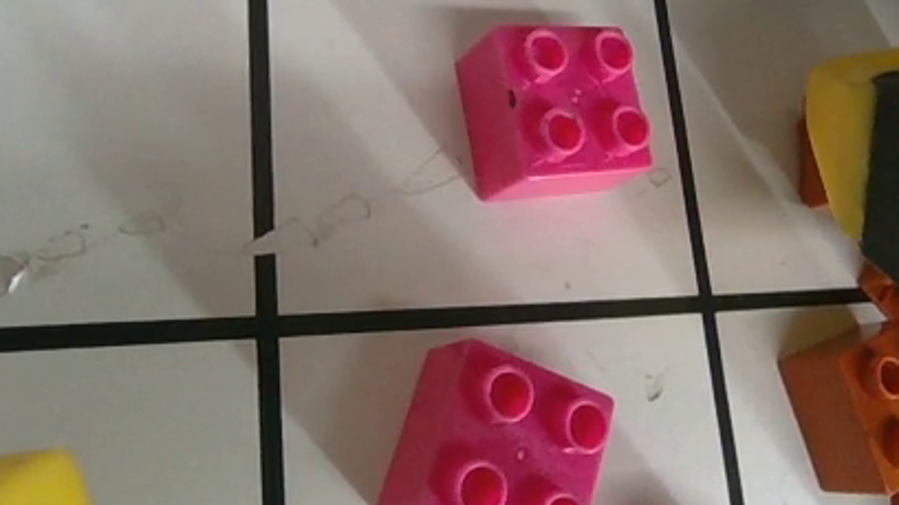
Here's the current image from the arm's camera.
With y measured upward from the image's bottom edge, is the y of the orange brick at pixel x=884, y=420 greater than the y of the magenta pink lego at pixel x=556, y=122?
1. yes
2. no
2
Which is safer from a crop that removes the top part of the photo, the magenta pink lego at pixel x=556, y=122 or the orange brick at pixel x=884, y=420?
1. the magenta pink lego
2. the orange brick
2
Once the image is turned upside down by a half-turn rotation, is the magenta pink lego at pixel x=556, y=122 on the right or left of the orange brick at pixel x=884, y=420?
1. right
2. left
1
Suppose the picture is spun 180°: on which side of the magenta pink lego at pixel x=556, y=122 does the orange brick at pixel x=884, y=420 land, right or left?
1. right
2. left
2
